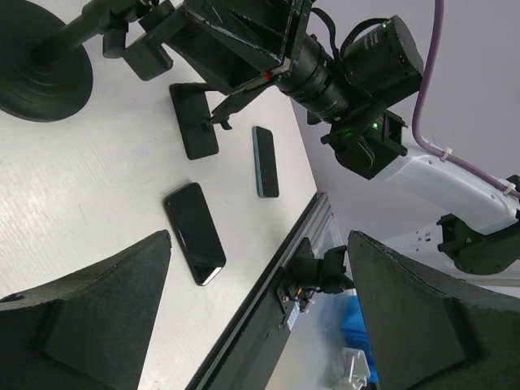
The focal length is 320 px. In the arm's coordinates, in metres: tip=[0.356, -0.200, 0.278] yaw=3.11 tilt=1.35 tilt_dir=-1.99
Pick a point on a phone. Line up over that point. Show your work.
Phone: at (187, 207)
Where the gripper would land: (9, 256)
Offset right in the image ≈ 0.201 m
Offset up in the image ≈ 0.081 m
Image right, in the arm's axes = (cos(yaw), sin(yaw)) = (cos(3.11), sin(3.11)) = (-1.000, 0.032)
Image up, in the arm's axes = (-sin(yaw), cos(yaw)) = (-0.032, -1.000)
Move = offset right × image right + offset up × image up = 0.201 × (-1.000, 0.032) + 0.081 × (-0.032, -1.000) = (-0.204, -0.075) m
Target = tip + move = (0.356, -0.200) + (-0.204, -0.075) = (0.152, -0.275) m
Length of the move = √((-0.204)² + (-0.075)²) = 0.217 m
Lined up before the move (within 0.02 m)? 0.217 ≥ 0.02, so no
